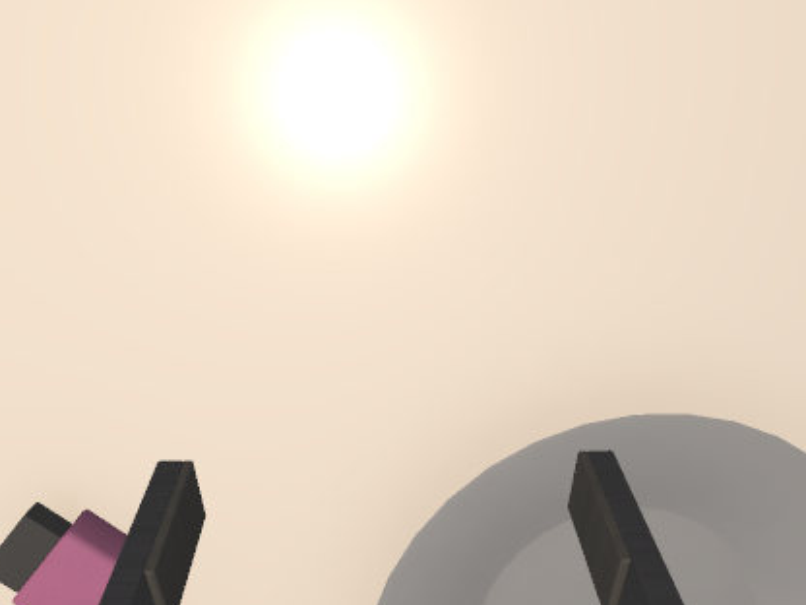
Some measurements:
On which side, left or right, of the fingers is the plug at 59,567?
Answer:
Going by the photo, left.
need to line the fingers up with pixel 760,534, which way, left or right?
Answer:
Right, I think.
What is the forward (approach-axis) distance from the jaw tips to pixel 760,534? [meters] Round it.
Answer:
About 0.04 meters.
